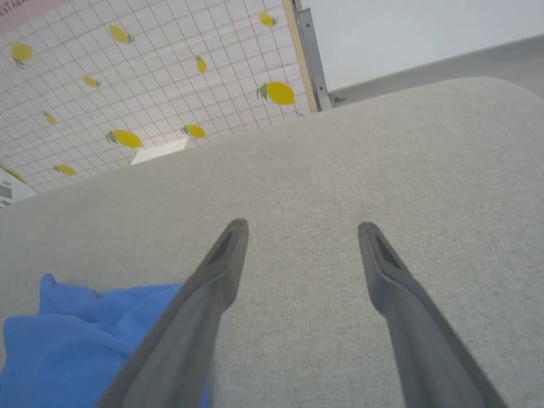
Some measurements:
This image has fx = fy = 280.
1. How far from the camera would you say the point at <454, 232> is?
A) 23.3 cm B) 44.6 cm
A)
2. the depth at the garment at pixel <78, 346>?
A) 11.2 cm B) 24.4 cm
B)
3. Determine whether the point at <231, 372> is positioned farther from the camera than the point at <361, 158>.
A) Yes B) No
B)
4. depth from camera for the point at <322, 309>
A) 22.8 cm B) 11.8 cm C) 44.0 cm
A)
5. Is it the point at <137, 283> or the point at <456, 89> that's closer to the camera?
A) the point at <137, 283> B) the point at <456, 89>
A)
